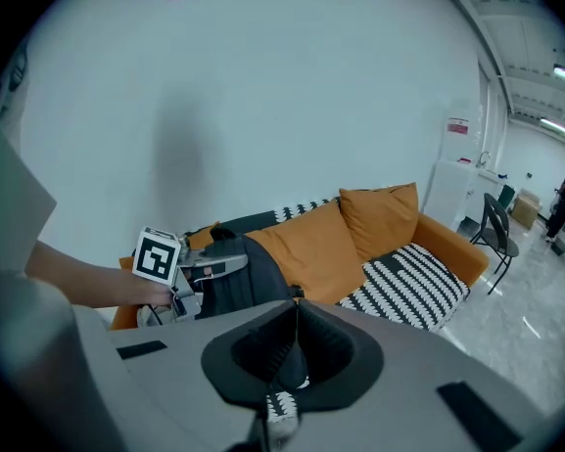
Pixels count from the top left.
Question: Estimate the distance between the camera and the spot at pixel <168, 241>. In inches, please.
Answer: 7.4 inches.

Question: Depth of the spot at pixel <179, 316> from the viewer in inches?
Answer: 8.4 inches.

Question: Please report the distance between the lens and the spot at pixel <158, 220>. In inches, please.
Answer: 23.2 inches.

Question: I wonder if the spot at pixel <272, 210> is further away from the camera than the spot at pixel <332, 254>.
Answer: Yes.

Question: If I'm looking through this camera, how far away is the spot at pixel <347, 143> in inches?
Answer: 24.1 inches.

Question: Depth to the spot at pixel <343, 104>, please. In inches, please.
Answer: 20.3 inches.

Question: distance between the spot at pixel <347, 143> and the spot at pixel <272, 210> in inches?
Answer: 18.9 inches.

